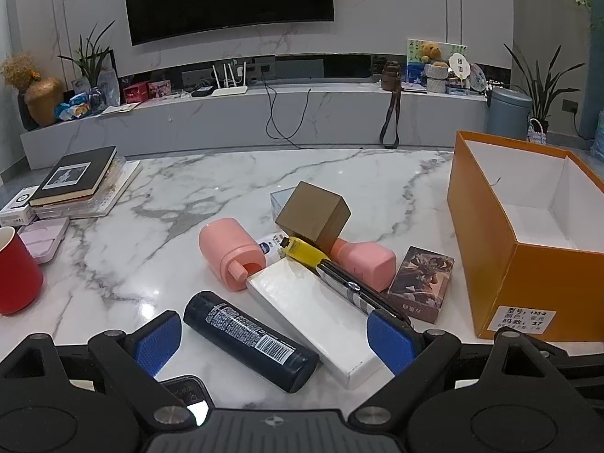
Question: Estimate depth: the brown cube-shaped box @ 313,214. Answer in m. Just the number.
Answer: 0.367

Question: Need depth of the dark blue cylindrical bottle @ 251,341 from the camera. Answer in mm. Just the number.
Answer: 279

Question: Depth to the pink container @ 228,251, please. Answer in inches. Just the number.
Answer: 13.9

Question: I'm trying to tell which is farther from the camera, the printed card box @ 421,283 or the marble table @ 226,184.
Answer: marble table

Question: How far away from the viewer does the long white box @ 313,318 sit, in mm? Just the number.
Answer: 297

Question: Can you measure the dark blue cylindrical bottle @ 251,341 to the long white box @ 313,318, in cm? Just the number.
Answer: 5.9

